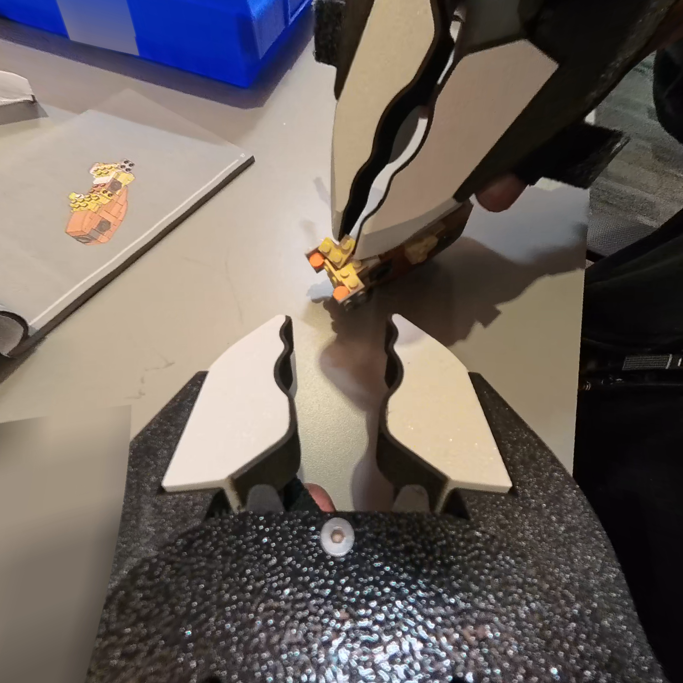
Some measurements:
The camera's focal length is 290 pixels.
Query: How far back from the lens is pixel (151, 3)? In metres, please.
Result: The camera is 0.216 m from pixel (151, 3).
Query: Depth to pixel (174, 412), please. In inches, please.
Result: 3.0 in, roughly.
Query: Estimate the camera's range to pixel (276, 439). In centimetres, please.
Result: Looks like 7.0 cm.
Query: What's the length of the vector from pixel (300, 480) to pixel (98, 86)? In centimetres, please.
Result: approx 34.7 cm
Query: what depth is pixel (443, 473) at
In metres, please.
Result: The depth is 0.063 m.
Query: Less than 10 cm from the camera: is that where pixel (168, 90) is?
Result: No.
